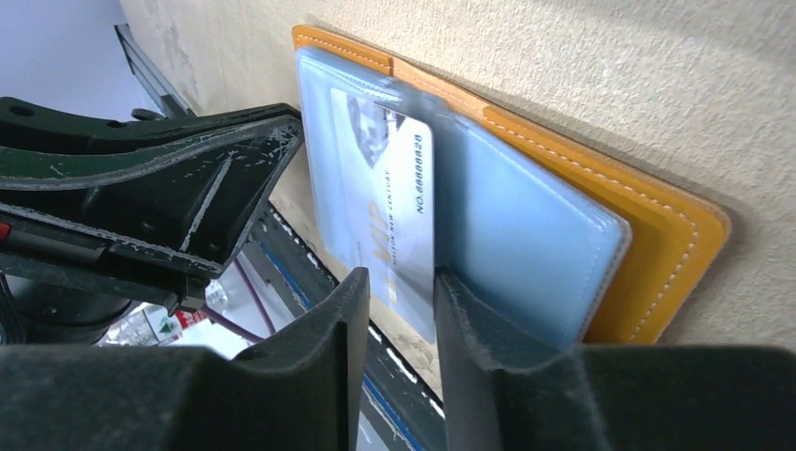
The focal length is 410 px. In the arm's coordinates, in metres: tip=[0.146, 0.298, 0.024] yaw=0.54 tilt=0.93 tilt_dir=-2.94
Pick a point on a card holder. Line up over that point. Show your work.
Card holder: pixel (531, 241)
Spot straight below the gripper: (405, 271)
Error right in the picture ≈ 0.044 m
Error up in the picture ≈ 0.037 m
Picture right, in the arm's axes = (cos(yaw), sin(yaw)) = (cos(0.54), sin(0.54)) = (0.858, 0.514)
Picture up, in the arm's axes = (-sin(yaw), cos(yaw)) = (-0.514, 0.858)
Move = error right × picture right + error up × picture up = 0.044 × (0.858, 0.514) + 0.037 × (-0.514, 0.858) = (0.019, 0.054) m
New position = tip + move = (0.146, 0.298) + (0.019, 0.054) = (0.165, 0.352) m
Length of the move = √(0.019² + 0.054²) = 0.057 m
Lined up before the move (within 0.02 m)? 0.057 ≥ 0.02, so no
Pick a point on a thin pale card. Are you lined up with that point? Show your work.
Thin pale card: pixel (385, 145)
Spot straight below the gripper: (405, 271)
Error right in the picture ≈ -0.011 m
Error up in the picture ≈ 0.046 m
Picture right, in the arm's axes = (cos(yaw), sin(yaw)) = (cos(0.54), sin(0.54)) = (0.858, 0.514)
Picture up, in the arm's axes = (-sin(yaw), cos(yaw)) = (-0.514, 0.858)
Move = error right × picture right + error up × picture up = -0.011 × (0.858, 0.514) + 0.046 × (-0.514, 0.858) = (-0.033, 0.034) m
New position = tip + move = (0.146, 0.298) + (-0.033, 0.034) = (0.113, 0.332) m
Length of the move = √((-0.033)² + 0.034²) = 0.047 m
Lined up (within 0.02 m)? 0.047 ≥ 0.02, so no
